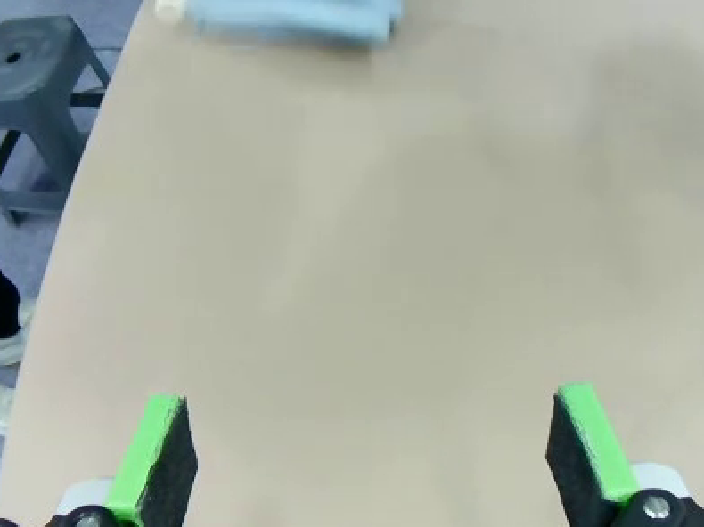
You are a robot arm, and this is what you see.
- I need the actual distance from the grey stool at [24, 84] to pixel [489, 342], not the on-screen one. [centimetres] Number only.
= 116.3
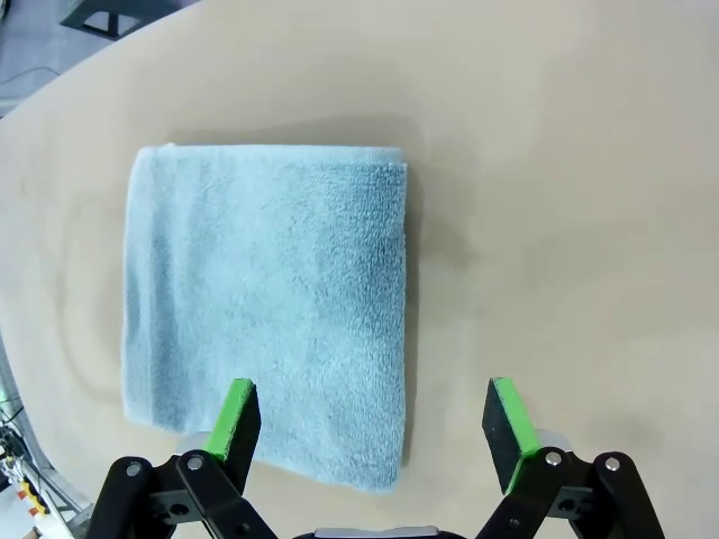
- I need the actual distance from pixel [485, 446] to the towel at [266, 300], not the on-screen one. [centimetres] Number only.
= 14.2
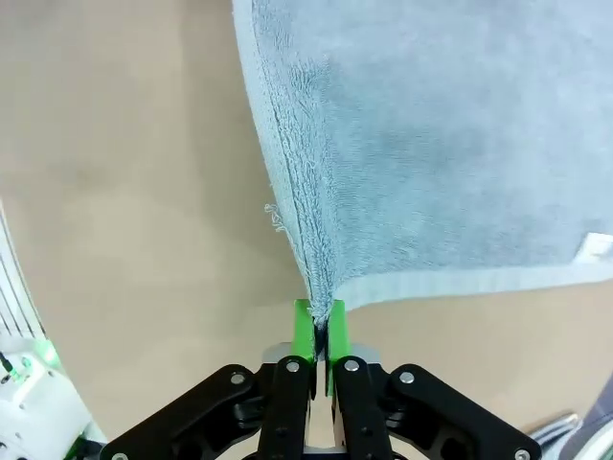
- I need the actual distance from the towel at [430, 143] to pixel [484, 251], not the on-screen one. [centimetres] Number only.
= 7.6
